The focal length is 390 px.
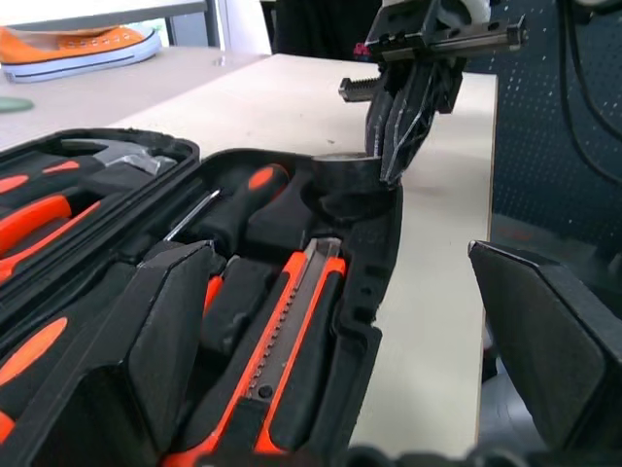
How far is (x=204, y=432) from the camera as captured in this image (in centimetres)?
12.6

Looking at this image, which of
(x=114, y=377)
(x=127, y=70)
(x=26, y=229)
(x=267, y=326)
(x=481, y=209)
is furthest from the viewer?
(x=127, y=70)

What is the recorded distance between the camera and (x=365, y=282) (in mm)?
181

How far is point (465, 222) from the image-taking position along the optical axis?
260mm

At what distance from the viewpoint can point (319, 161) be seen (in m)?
0.224

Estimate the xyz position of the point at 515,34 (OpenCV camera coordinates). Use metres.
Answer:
(0.101, -0.099, 0.187)

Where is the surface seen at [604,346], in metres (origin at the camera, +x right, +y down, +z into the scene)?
(0.046, 0.018, 0.060)

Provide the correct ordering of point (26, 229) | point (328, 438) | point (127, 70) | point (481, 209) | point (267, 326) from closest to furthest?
point (328, 438) < point (267, 326) < point (26, 229) < point (481, 209) < point (127, 70)

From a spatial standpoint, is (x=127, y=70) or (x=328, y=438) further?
(x=127, y=70)

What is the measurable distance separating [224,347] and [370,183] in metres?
0.119

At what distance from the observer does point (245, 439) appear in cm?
12.5

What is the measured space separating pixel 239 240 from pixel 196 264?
124 mm

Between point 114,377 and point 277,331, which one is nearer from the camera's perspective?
point 114,377

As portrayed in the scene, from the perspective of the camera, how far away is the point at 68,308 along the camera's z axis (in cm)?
16.3

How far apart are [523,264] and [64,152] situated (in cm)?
33.2

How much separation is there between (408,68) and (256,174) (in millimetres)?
117

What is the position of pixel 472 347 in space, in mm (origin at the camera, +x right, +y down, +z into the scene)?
(74, 52, 175)

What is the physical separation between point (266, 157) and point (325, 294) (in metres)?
0.135

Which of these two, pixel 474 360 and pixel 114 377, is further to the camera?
pixel 474 360

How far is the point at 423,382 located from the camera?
0.160 meters

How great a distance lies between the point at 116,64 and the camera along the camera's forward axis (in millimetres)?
624

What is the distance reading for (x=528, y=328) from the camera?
77 mm

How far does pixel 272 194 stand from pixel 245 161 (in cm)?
4.6
